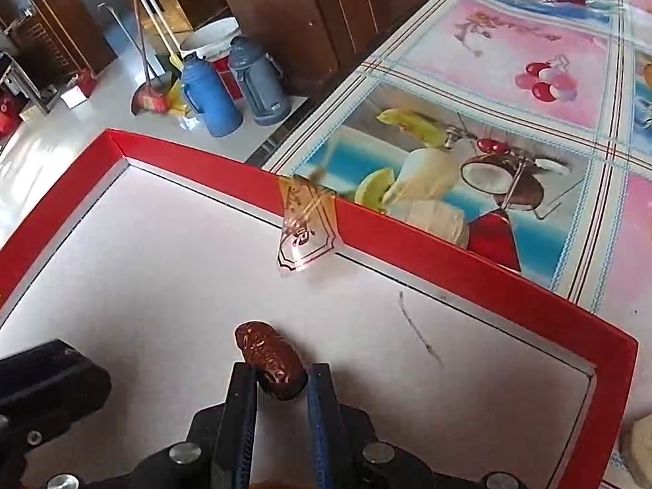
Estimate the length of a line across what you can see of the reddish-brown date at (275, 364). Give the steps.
True size ~ 3.0 cm
Edges: (249, 321), (296, 397)
Apparent size = sqrt((296 - 249)**2 + (397 - 321)**2) = 89 px
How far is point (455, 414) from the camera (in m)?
0.112
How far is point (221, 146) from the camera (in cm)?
157.5
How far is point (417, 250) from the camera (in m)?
0.122
